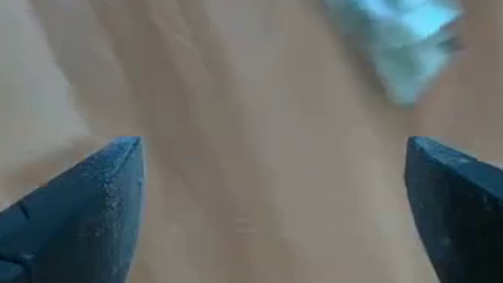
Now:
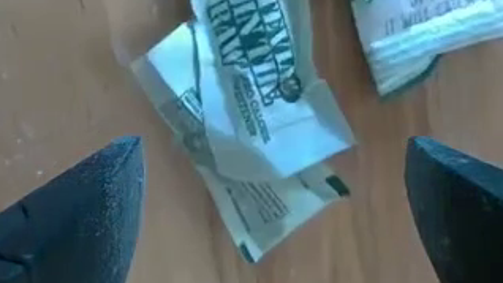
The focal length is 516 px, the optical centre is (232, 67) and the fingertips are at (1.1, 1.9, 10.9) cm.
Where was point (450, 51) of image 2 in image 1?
out of view
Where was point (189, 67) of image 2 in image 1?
out of view
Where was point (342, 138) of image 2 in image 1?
[453, 9]
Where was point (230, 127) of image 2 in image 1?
[387, 11]
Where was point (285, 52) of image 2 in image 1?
out of view
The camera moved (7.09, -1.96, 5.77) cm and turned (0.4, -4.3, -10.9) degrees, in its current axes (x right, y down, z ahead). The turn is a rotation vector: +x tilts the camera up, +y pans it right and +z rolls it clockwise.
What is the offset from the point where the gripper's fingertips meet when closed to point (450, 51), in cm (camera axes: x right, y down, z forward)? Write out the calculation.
Same point in image 1: out of view, so can't triangulate
Depth by eye ≈ 13.4 cm
Right of the camera = (x − centre x) × depth ÷ focal length = (450 − 232) × 13.4 ÷ 516 = 5.7 cm
Down from the camera = (y − centre y) × depth ÷ focal length = (51 − 67) × 13.4 ÷ 516 = -0.4 cm
From the fingertips = (right, down, depth) − fingertips = (5.7, -0.4, 13.4) − (1.1, 1.9, 10.9) = (4.6, -2.3, 2.5) cm
Between the fingers? no
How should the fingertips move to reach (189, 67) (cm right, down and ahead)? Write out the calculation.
Same point in image 1: out of view, so can't triangulate
Depth by eye ≈ 11.7 cm
Right of the camera = (x − centre x) × depth ÷ focal length = (189 − 232) × 11.7 ÷ 516 = -1.0 cm
Down from the camera = (y − centre y) × depth ÷ focal length = (67 − 67) × 11.7 ÷ 516 = 0.0 cm
From the fingertips = (right, down, depth) − fingertips = (-1.0, 0.0, 11.7) − (1.1, 1.9, 10.9) = (-2.1, -1.9, 0.8) cm
Between the fingers? maybe
